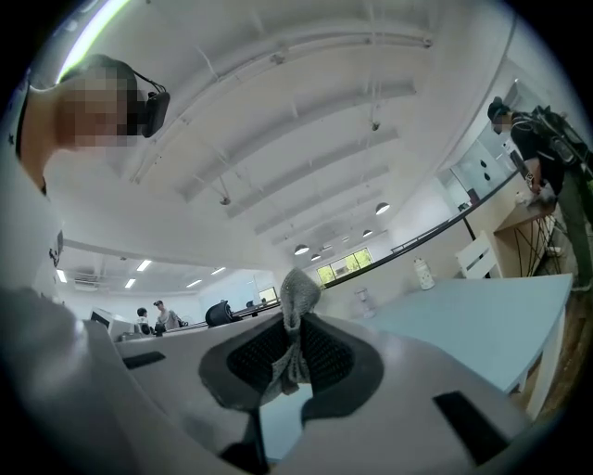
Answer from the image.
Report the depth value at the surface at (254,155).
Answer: About 2.51 metres
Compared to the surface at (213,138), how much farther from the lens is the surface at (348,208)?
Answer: About 3.70 metres
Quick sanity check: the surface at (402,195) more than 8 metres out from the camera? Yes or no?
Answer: No
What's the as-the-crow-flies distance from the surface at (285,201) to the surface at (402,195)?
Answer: About 4.27 metres
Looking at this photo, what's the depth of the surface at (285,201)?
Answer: About 4.36 metres
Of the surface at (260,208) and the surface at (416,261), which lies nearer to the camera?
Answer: The surface at (416,261)
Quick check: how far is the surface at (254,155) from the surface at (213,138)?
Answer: About 0.89 metres
